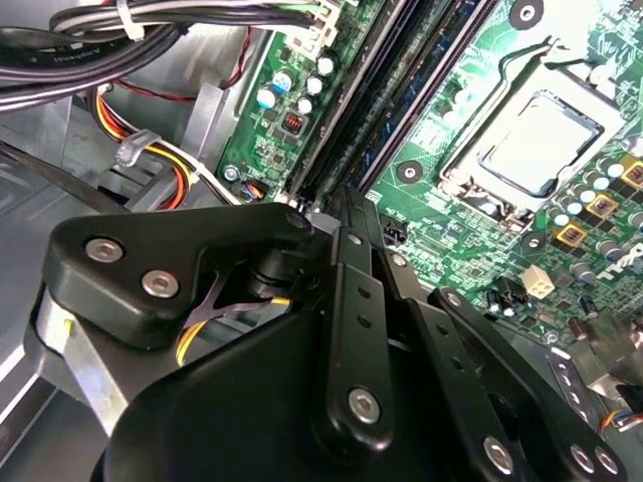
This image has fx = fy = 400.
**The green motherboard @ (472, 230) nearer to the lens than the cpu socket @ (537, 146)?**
No

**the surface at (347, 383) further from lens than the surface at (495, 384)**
No

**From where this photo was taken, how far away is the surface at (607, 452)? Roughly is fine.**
85 millimetres

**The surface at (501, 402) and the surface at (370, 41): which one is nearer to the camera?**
The surface at (501, 402)

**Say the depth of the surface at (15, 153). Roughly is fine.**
124 millimetres

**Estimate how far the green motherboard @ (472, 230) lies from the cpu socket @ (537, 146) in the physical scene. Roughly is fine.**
50 millimetres

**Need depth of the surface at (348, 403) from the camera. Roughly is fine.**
64 millimetres

